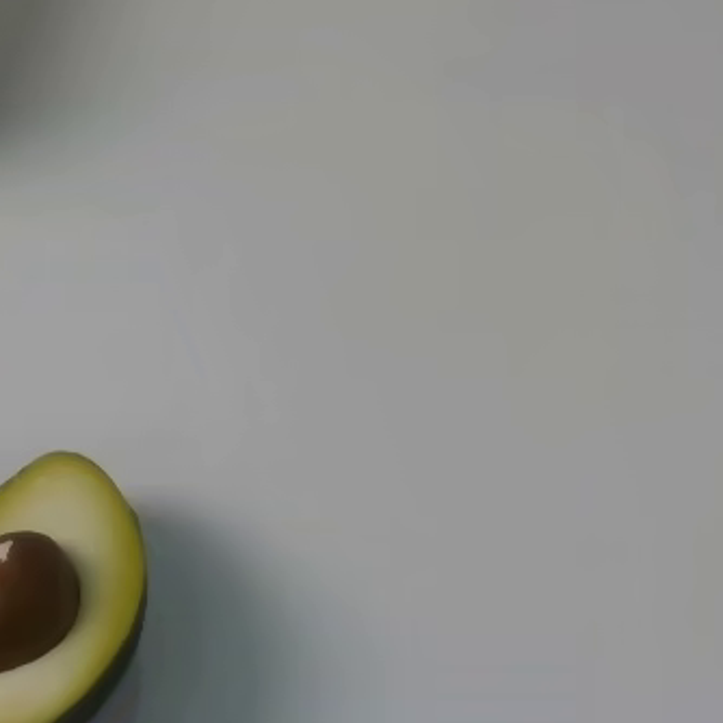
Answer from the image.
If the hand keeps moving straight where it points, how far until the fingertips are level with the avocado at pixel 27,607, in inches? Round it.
7 in
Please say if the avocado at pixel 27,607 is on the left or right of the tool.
left
